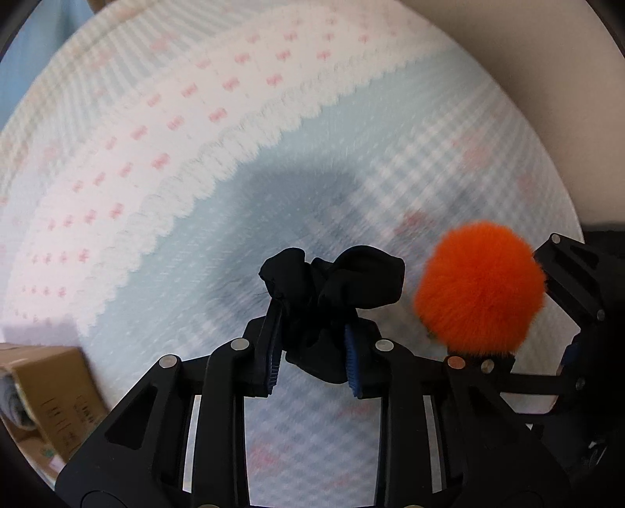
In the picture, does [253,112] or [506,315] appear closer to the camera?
[506,315]

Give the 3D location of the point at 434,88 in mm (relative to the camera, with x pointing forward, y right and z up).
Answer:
(182, 123, 155)

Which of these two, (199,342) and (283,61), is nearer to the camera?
(199,342)

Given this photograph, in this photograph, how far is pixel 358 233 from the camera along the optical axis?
0.510 feet

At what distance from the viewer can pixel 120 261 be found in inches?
5.56

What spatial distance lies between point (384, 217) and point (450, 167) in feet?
0.27

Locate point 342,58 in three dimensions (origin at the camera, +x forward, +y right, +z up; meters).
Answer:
(0.176, 0.028, 0.173)

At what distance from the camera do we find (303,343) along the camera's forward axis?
96 millimetres

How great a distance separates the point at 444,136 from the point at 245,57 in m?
0.20

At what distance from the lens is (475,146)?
177 mm

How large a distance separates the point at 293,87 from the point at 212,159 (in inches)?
3.48

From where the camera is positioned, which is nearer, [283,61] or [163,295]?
[163,295]

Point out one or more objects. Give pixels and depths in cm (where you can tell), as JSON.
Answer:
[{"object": "open cardboard box", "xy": [50, 390]}, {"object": "pompom", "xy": [481, 289], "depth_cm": 7.4}, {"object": "bedspread", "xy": [194, 156], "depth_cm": 15.4}]

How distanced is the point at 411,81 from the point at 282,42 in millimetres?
132

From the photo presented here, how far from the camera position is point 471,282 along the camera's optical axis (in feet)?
0.26

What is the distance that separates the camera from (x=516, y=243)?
7.5cm

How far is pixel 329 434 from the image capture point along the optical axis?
13.4 centimetres

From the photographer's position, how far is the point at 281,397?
137 mm
